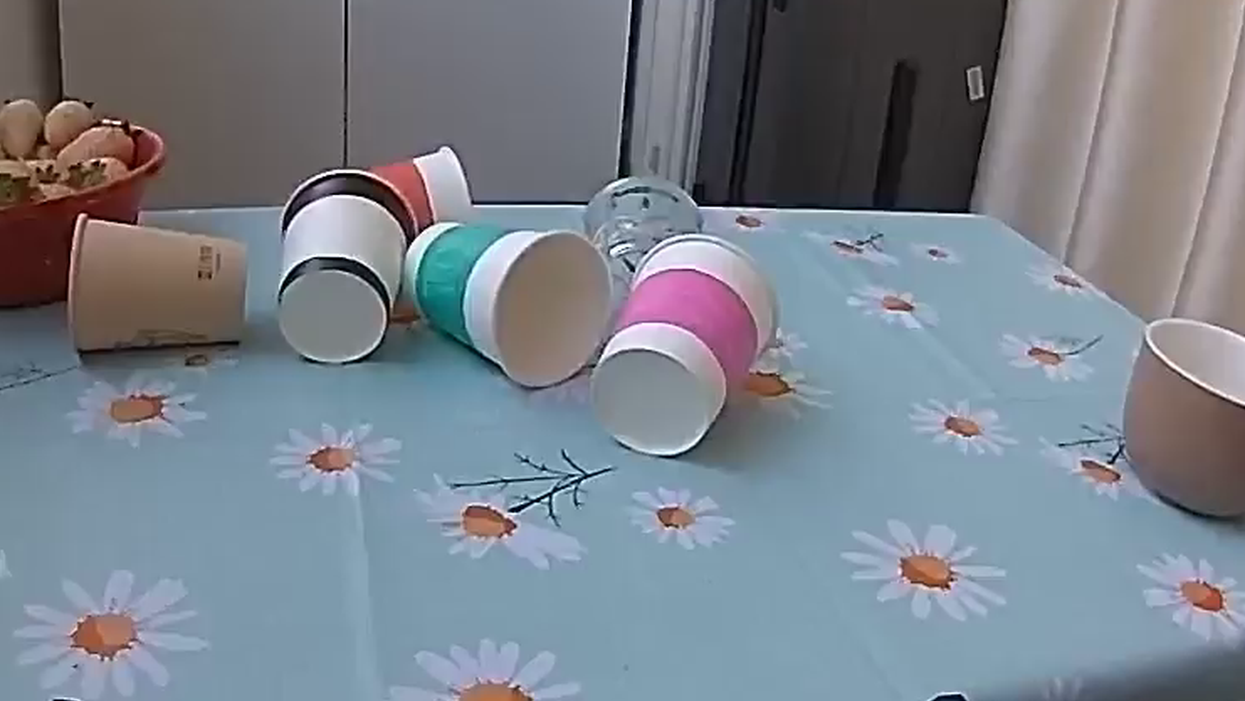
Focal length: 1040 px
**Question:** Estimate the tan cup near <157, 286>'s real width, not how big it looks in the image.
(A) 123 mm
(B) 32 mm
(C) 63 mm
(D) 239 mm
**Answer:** (C) 63 mm

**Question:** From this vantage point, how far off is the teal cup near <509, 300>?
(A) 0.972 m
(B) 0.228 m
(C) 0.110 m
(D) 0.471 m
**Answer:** (D) 0.471 m

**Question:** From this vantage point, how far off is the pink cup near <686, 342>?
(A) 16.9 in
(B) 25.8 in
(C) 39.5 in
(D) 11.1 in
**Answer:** (A) 16.9 in

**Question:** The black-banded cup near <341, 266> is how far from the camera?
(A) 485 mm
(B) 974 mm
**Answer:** (A) 485 mm

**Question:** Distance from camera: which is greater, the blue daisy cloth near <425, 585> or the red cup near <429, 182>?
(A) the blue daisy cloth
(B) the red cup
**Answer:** (B) the red cup

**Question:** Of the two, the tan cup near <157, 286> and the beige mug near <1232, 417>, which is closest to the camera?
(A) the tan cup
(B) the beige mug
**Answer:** (B) the beige mug

